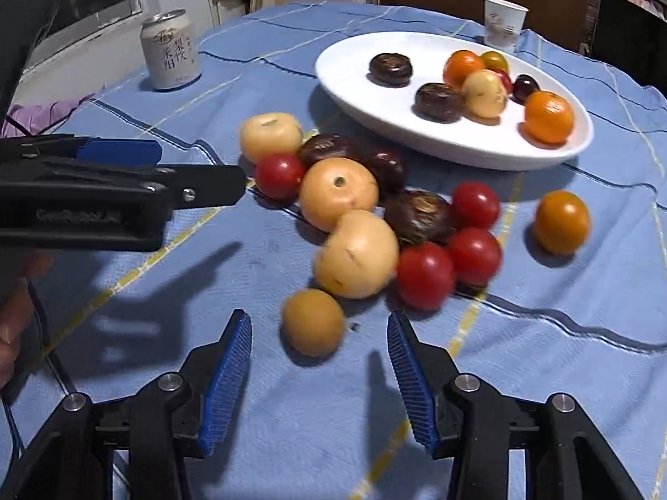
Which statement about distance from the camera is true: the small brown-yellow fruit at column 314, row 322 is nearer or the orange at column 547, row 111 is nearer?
The small brown-yellow fruit is nearer.
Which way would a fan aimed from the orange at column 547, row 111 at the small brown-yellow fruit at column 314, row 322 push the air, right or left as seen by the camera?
Left.
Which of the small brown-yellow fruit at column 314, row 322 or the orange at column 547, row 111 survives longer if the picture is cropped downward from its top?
The small brown-yellow fruit.
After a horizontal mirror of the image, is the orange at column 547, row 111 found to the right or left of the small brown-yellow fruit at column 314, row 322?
Left.
